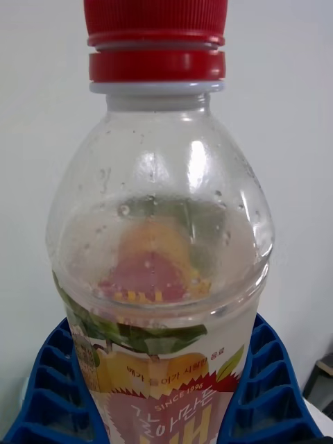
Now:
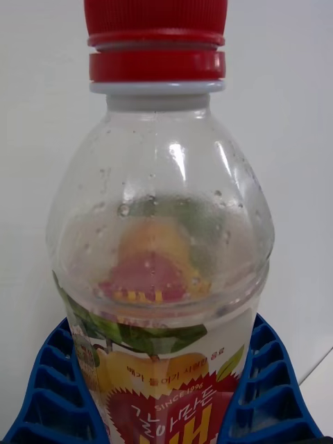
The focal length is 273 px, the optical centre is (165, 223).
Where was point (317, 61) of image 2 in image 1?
[295, 189]
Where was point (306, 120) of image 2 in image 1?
[282, 215]
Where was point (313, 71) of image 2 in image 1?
[292, 193]
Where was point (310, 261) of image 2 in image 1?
[263, 296]
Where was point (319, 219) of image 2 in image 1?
[275, 272]
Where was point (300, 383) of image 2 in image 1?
hidden
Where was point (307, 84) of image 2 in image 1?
[288, 199]
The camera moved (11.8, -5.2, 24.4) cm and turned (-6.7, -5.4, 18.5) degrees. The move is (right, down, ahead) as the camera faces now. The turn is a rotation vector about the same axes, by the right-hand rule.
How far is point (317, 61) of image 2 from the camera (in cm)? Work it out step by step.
Match in image 1: (295, 189)
Lens distortion: small
Without the rotation = (295, 189) rotated by (6.7, 5.4, -18.5) degrees = (308, 106)
Parallax in y = 106 - 61 = 45 px
Pixels from centre = 106 - 223 = -117 px
Depth = (focal length * move down - pixels from centre * move ahead) / parallax = (273 * (-5.2) - (-117) * 24.4) / 45 = (-1419.6 - (-2854.8)) / 45 = 1435.2 / 45 = 31.9 cm
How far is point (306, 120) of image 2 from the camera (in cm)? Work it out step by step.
Match in image 1: (282, 215)
Lens distortion: small
Without the rotation = (282, 215) rotated by (6.7, 5.4, -18.5) degrees = (301, 139)
Parallax in y = 139 - 120 = 19 px
Pixels from centre = 139 - 223 = -84 px
Depth = (focal length * move down - pixels from centre * move ahead) / parallax = (273 * (-5.2) - (-84) * 24.4) / 19 = (-1419.6 - (-2049.6)) / 19 = 630 / 19 = 33.2 cm
